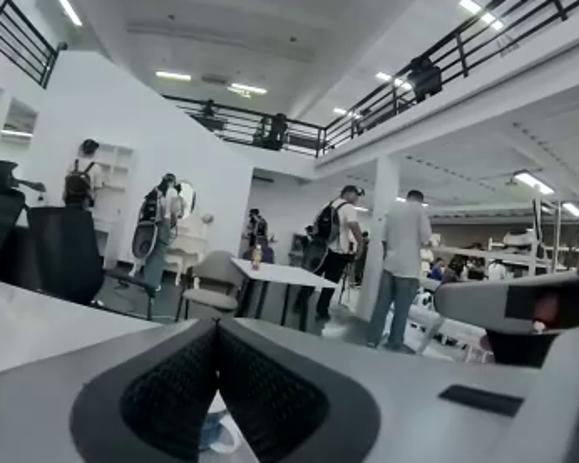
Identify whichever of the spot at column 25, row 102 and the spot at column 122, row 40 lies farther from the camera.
spot at column 122, row 40

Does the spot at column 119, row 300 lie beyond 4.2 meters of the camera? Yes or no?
No.

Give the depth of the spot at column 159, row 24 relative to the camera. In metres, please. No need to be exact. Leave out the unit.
4.7

